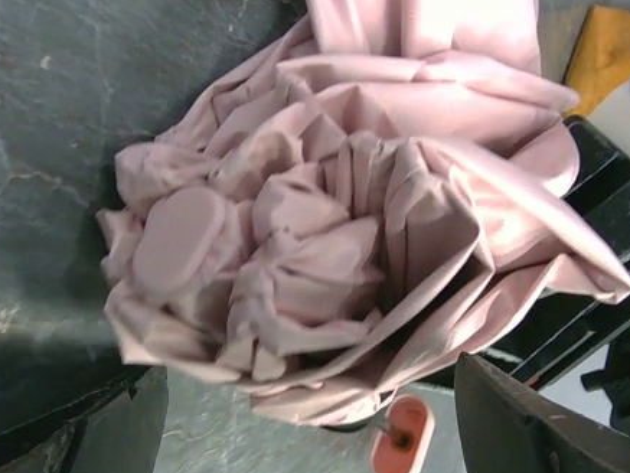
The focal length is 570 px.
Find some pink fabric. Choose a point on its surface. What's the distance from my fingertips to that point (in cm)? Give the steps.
Where the fingertips would meet: at (306, 374), depth: about 14.9 cm
Pink fabric: at (349, 219), depth: about 12.3 cm
Forward = object depth - fingertip depth = 12.3 - 14.9 = -2.6 cm
Right of the fingertips: about 1.0 cm
Down from the fingertips: about -3.7 cm
Total distance = sqrt(forward^2 + right^2 + down^2) = sqrt((-2.6)^2 + 1.0^2 + (-3.7)^2) = 4.6 cm
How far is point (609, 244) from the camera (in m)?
0.186
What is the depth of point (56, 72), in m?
0.102
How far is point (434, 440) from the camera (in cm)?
53.9
